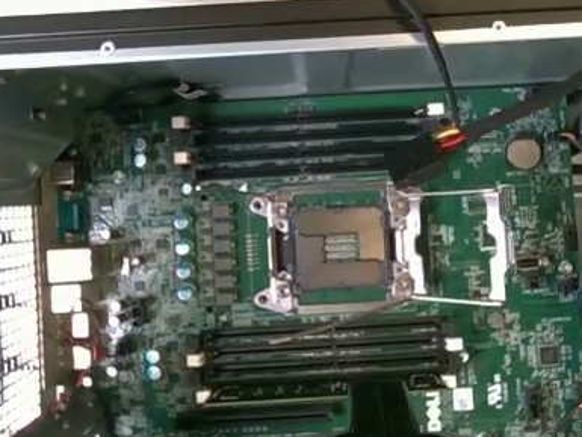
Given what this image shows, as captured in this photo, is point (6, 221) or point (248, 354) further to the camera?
point (248, 354)

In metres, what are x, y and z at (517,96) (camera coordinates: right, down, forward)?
(0.139, -0.075, 0.350)

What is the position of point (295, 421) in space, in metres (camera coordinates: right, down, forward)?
(0.003, 0.119, 0.361)

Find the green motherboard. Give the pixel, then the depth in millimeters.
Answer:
[534, 303], 355 millimeters

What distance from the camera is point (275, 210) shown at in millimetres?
357

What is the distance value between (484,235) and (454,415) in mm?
110

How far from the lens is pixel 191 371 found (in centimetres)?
35.4

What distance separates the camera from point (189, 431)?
1.205 ft

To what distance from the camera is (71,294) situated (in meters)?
0.342

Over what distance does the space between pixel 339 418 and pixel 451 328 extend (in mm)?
86

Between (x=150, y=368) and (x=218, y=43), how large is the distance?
0.720ft

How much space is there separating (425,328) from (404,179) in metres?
0.161

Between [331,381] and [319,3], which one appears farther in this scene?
[331,381]

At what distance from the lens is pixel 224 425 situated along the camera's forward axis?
1.195 ft

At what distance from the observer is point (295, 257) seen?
36.0cm

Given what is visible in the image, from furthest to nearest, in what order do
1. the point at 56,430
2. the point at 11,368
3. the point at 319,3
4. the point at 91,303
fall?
the point at 91,303 > the point at 56,430 > the point at 11,368 > the point at 319,3

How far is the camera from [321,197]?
1.176 feet

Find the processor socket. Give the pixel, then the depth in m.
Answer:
(337, 248), 0.358 m

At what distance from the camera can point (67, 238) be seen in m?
0.356
